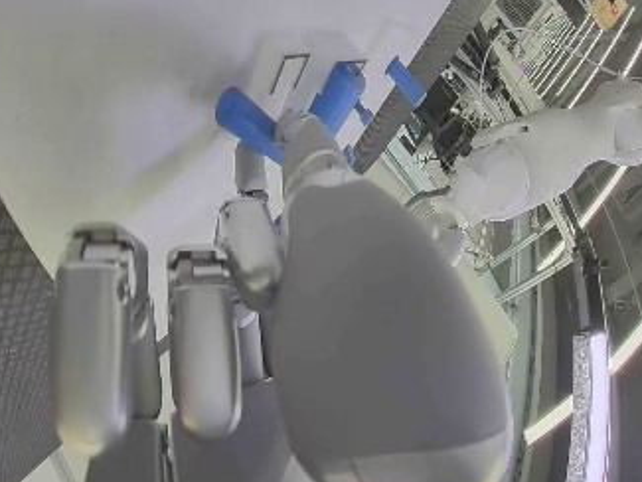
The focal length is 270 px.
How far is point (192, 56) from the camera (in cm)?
8.4
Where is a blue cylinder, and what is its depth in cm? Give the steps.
Pixel: (344, 85)
Edge pixels: (324, 87), (355, 105)
Size in pixels = sqrt((355 - 324)^2 + (105 - 87)^2) = 36 px
Real size: about 2.0 cm
Depth = focal length * real size / size in pixels = 270 * 2.0 / 36 = 15.0 cm
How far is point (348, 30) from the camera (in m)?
0.149
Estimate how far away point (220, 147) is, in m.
0.138
